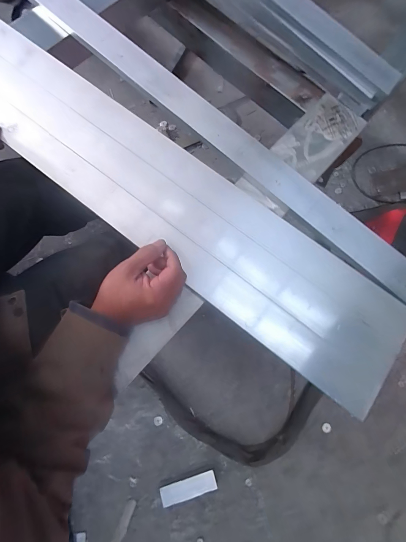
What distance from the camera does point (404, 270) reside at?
47.2cm

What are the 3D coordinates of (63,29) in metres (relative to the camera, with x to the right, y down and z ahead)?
(-0.282, -0.489, 0.518)

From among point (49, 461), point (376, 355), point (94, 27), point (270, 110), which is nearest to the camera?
point (49, 461)

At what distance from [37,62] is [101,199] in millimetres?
323

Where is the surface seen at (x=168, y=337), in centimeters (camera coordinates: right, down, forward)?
(-5.3, 9.6, 45.1)

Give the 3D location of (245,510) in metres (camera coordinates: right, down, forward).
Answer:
(0.123, 0.694, 0.941)

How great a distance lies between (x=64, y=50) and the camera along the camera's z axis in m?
0.54

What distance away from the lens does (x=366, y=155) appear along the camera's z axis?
114.5 centimetres

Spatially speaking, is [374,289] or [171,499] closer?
[374,289]

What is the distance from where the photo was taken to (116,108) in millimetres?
484

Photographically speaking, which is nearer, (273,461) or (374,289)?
(374,289)

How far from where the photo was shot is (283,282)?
0.46 m

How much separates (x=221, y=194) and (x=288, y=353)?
26.4 cm

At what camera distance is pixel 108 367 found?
0.39 metres

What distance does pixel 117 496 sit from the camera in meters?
0.94

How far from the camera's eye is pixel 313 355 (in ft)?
1.45

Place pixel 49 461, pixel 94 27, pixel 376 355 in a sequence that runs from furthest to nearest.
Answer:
1. pixel 94 27
2. pixel 376 355
3. pixel 49 461

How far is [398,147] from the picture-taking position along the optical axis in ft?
3.84

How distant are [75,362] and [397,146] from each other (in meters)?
1.42

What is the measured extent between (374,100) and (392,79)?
0.04 meters

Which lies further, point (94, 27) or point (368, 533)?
point (368, 533)

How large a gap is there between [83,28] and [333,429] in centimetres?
127.2

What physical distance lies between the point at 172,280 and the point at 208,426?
746 millimetres
